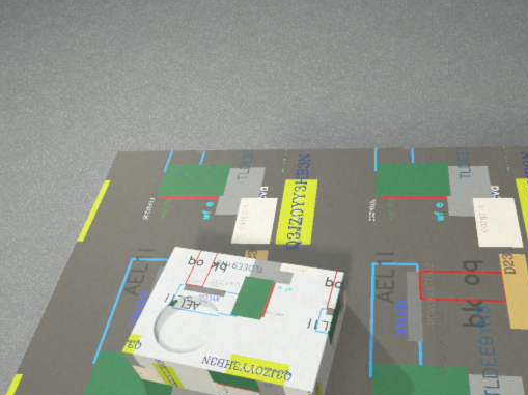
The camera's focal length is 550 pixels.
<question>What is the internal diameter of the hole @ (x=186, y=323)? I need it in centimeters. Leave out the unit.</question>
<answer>4.1</answer>
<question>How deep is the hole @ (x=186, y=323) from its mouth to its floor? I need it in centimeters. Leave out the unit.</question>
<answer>0.4</answer>
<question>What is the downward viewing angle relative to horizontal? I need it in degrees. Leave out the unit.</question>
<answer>45</answer>
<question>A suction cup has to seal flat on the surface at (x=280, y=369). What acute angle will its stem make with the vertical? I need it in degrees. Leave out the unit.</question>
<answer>0</answer>
